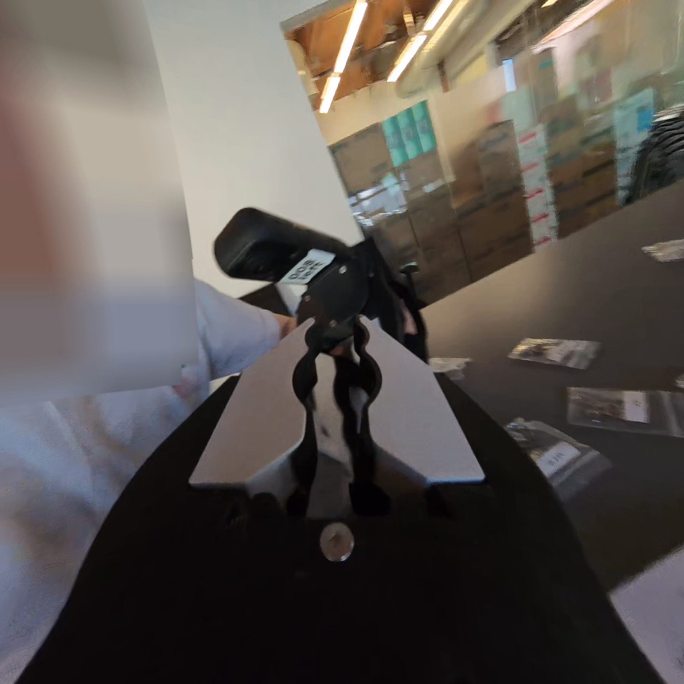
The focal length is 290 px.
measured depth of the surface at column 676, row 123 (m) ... 1.25
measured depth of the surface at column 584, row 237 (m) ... 0.46
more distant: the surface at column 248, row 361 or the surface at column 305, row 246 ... surface at column 248, row 361
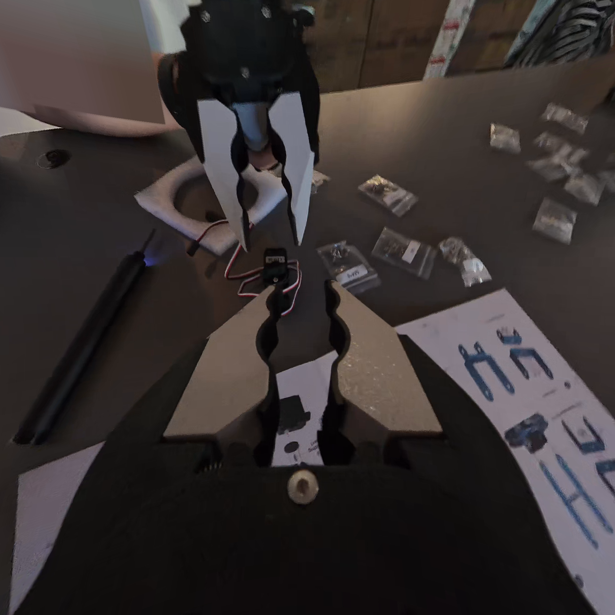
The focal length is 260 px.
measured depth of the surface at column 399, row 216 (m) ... 0.29
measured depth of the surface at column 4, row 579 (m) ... 0.15
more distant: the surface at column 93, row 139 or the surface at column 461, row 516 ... surface at column 93, row 139
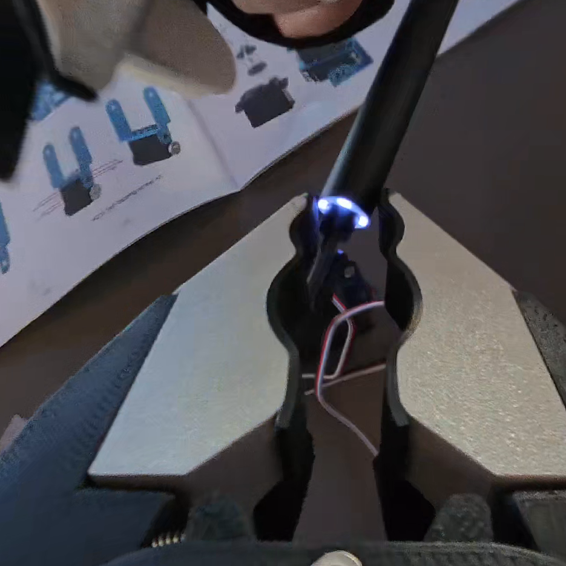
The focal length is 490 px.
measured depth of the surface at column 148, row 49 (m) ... 0.10
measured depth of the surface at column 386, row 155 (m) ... 0.14
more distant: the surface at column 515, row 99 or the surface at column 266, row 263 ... surface at column 515, row 99
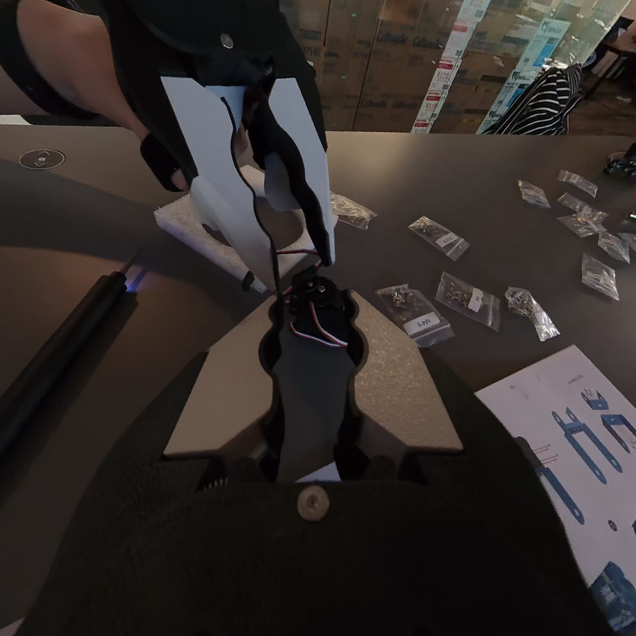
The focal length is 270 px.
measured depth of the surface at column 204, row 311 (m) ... 0.20
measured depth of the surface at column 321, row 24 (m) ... 1.85
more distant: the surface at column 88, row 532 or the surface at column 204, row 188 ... surface at column 204, row 188
